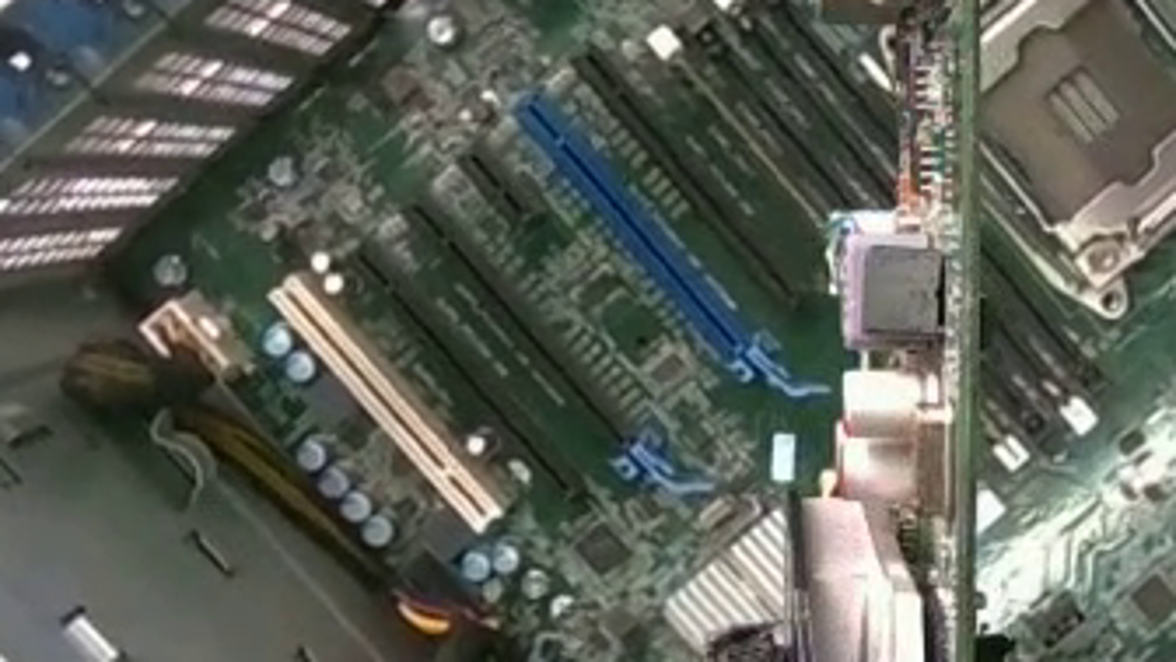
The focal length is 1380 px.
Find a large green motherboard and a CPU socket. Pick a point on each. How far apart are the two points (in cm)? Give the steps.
Large green motherboard: at (561, 197), depth ≈ 38.0 cm
CPU socket: at (1114, 138), depth ≈ 38.1 cm
Offset in the image plane ≈ 15.3 cm
Depth offset = 38.1 - 38.0 = 0.1 cm
Total distance = √(offset in the image plane² + depth offset²) = √(15.3² + 0.1²) = 15.3 cm
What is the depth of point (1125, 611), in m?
0.394
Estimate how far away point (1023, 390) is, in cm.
38.6
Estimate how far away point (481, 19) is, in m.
0.377
